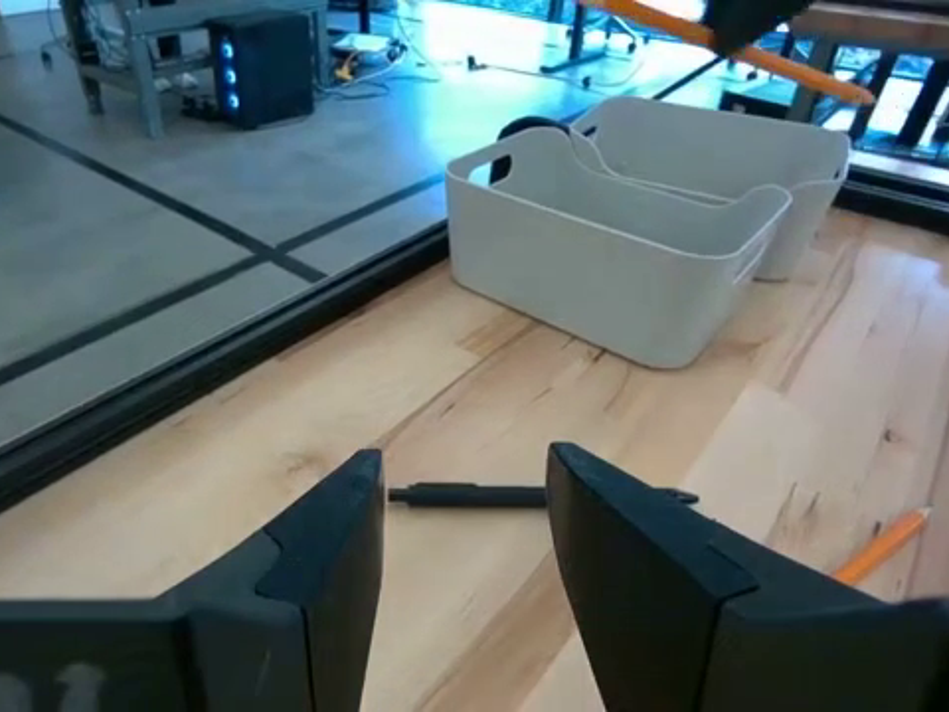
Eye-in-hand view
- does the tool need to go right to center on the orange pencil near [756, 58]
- Yes.
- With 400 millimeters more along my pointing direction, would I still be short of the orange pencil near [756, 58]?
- No.
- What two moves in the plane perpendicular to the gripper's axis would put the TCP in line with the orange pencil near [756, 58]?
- Right: 139 millimeters, up: 84 millimeters.
